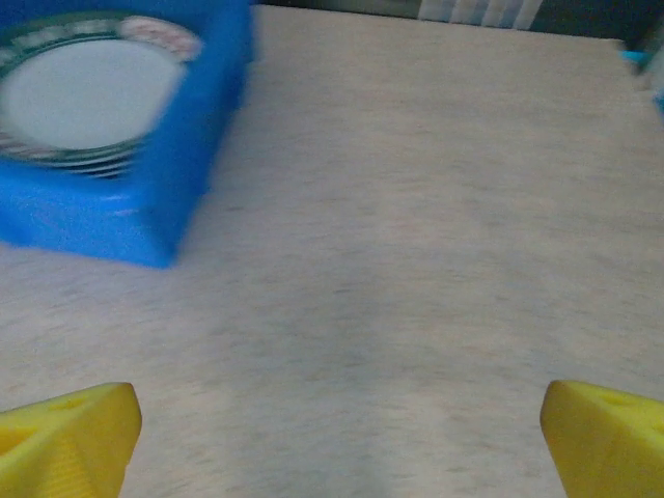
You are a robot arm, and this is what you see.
Question: I need to know: is the spot at (51, 380) nearer the camera than the spot at (257, 165) is? Reply YES or NO.
Answer: YES

Question: Guess how far the spot at (361, 132) is from the lens. Answer in cm. Just the number.
Answer: 35.8

Question: Depth of the spot at (122, 182) from the viewer, in cm? Just the number.
Answer: 18.7

Question: How far is the spot at (257, 165) to the spot at (361, 132), in cm? Just the number.
Answer: 9.8

Question: From where this photo was taken, how far away is the spot at (529, 481), in cm? Just the number.
Answer: 22.5

Question: Can you tell how far the spot at (275, 301) is from the camera, in cm? Just the number.
Answer: 26.9

